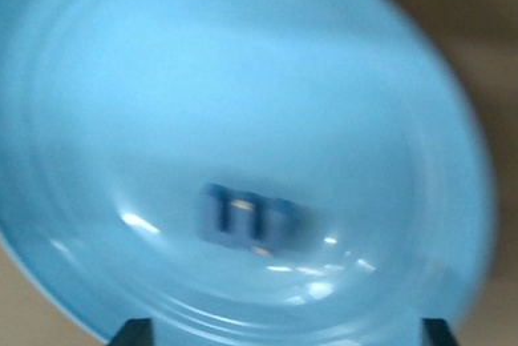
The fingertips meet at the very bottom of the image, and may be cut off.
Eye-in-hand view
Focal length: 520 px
Say whether the blue plate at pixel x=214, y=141 is left of the gripper. Return a boolean.
Answer: True
How much approach distance remains between the fingertips and the blue plate? Answer in centimetres. No need to be exact. Write numbers in words.
Answer: Four centimetres.
I'm the arm. In my wrist camera, how far is the blue plate above or below where I'm pointing? Answer in centimetres. No need to be exact. Write numbers in words.
Answer: Six centimetres up.
